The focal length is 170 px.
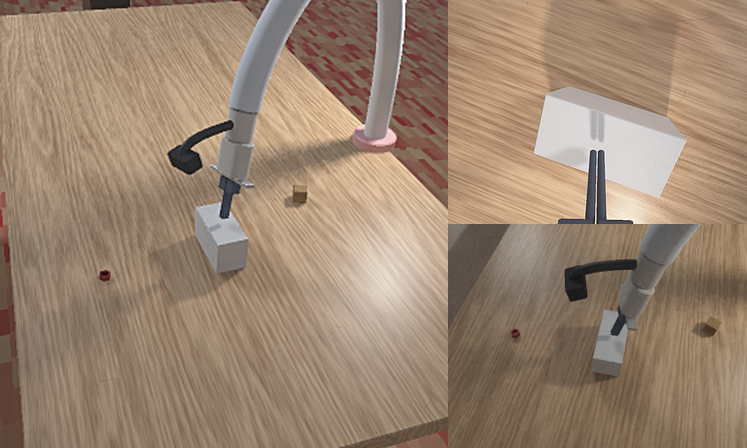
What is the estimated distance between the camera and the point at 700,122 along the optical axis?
0.17 metres

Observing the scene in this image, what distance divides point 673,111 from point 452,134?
0.864 ft

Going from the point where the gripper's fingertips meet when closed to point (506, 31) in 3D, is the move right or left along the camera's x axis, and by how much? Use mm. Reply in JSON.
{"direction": "left", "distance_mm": 93}

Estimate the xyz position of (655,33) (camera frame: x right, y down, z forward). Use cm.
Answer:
(5.2, -7.1, 15.5)

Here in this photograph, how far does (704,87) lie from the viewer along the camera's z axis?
0.16 metres

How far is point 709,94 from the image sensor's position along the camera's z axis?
0.526 feet

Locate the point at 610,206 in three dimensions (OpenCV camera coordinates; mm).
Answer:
(15, 115, 207)

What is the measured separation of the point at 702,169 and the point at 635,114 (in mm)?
103

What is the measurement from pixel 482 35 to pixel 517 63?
0.152ft

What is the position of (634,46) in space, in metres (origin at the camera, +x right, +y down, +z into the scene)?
(0.035, -0.061, 0.160)

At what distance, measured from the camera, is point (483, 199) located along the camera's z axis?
0.23 m

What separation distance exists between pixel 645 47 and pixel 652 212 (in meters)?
0.18

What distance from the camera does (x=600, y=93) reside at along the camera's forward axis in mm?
176

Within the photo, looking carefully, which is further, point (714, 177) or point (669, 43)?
point (714, 177)

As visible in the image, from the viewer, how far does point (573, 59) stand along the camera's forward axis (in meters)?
0.17

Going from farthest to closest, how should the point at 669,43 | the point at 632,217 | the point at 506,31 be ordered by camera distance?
the point at 632,217
the point at 506,31
the point at 669,43

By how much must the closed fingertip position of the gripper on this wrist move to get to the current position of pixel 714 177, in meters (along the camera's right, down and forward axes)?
(0.122, 0.038, 0.061)

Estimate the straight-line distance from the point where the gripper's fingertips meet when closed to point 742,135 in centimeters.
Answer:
14.7

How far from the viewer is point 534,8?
166 mm

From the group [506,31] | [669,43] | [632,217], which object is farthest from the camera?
[632,217]

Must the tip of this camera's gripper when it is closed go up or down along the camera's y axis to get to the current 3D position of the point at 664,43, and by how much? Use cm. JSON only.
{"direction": "up", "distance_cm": 9.3}

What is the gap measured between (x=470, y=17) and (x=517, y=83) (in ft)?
0.26

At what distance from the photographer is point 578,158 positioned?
131 mm

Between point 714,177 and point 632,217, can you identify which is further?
point 632,217

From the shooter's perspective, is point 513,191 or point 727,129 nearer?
point 727,129

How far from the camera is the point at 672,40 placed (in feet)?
0.51

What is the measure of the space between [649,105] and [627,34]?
0.07m
